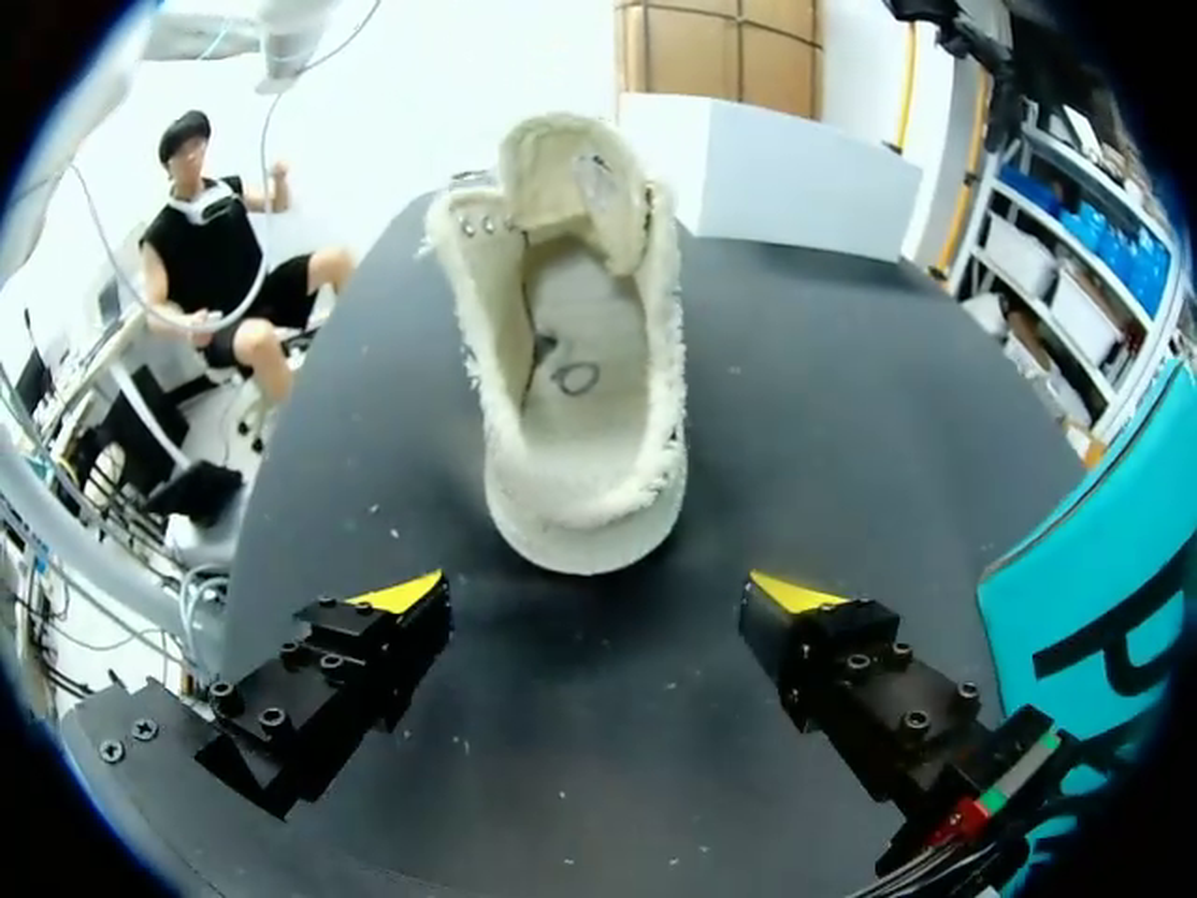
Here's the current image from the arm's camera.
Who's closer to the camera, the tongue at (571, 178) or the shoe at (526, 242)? the tongue
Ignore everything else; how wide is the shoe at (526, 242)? 0.076 m
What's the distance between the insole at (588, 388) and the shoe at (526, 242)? 0.093 m
